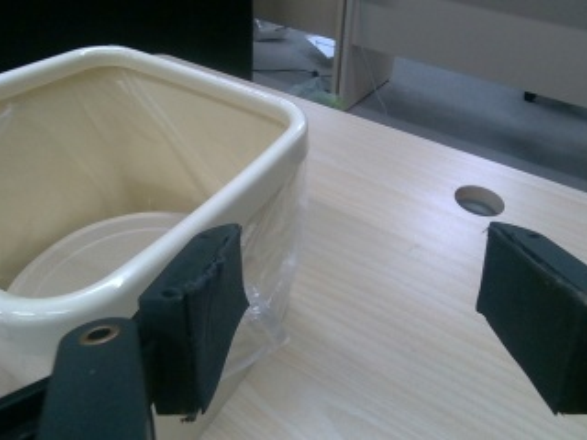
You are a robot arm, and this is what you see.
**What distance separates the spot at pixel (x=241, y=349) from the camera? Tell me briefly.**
178 millimetres or so.

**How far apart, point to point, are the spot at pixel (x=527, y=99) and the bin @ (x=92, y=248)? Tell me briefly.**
That's roughly 2107 millimetres.

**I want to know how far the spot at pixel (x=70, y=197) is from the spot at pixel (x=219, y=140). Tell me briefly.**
They're about 103 millimetres apart.

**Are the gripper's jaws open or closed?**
The gripper's jaws are open.

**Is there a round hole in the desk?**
Yes, there is a round hole in the desktop.

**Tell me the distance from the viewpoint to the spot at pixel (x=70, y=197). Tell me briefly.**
Maybe 264 millimetres.

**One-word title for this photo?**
Bin

